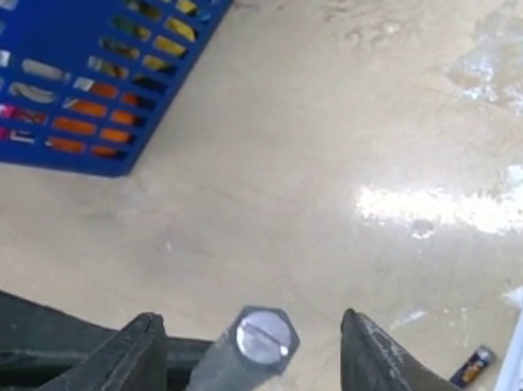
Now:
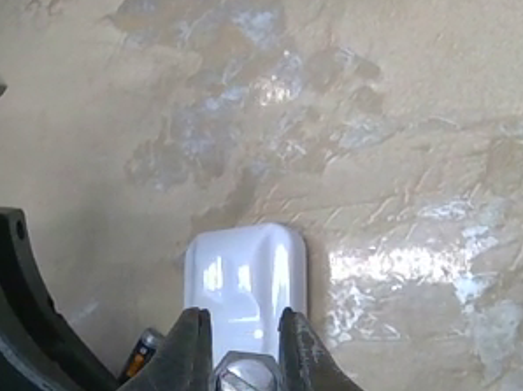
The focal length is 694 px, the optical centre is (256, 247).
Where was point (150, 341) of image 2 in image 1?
[485, 356]
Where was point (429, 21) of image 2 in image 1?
out of view
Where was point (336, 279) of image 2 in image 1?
out of view
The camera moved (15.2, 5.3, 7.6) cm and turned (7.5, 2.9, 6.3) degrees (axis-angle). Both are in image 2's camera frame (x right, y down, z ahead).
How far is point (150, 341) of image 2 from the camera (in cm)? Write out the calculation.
Match in image 1: (485, 356)
Lens distortion: small
Corrected for the turn = (485, 356) rotated by (-7.5, -2.9, -6.3) degrees = (468, 424)
Disparity in x = 468 - 150 = 318 px
Pixels from centre = 468 - 256 = 212 px
Depth = (focal length * move right - pixels from centre * move ahead) / disparity = (694 * 15.2 - 212 * 7.6) / 318 = (10548.8 - 1611.2) / 318 = 8937.6 / 318 = 28.1 cm
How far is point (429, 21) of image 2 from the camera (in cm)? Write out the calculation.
Match in image 1: out of view, so can't triangulate
Depth ≈ 24.5 cm
